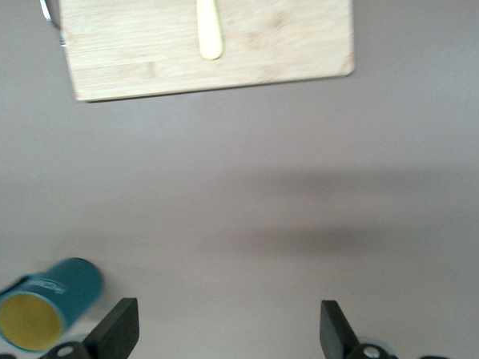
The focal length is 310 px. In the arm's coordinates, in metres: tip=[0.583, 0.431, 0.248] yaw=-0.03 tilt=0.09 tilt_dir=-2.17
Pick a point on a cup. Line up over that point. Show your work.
Cup: at (40, 306)
Spot straight below the gripper: (252, 201)
Offset right in the image: about -0.244 m
Offset up in the image: about -0.103 m
Image right, in the arm's axes = (cos(yaw), sin(yaw)) = (cos(-0.03), sin(-0.03)) = (1.000, -0.030)
Image up, in the arm's axes = (-sin(yaw), cos(yaw)) = (0.030, 1.000)
Move = offset right * image right + offset up * image up = -0.244 * (1.000, -0.030) + (-0.103) * (0.030, 1.000) = (-0.247, -0.096) m
Goal = tip + move = (0.583, 0.431) + (-0.247, -0.096) = (0.336, 0.335) m
Length of the move = sqrt((-0.247)^2 + (-0.096)^2) = 0.265 m
Lined up before the move (within 0.02 m)? 0.265 >= 0.02, so no
